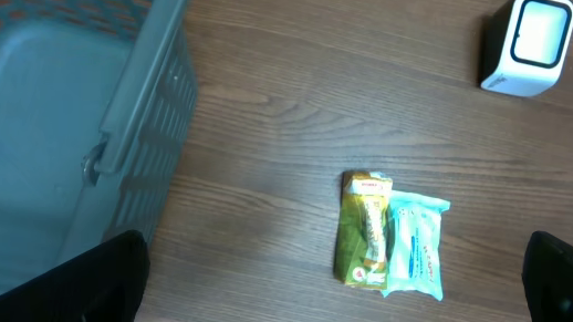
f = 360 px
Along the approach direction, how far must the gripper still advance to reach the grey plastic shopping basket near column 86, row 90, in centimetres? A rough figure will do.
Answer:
33
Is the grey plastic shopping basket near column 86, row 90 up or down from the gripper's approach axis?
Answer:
down
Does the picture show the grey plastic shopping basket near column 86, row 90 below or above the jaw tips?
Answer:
above
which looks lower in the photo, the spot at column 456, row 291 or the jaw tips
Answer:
the spot at column 456, row 291
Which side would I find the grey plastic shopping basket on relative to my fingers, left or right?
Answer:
left
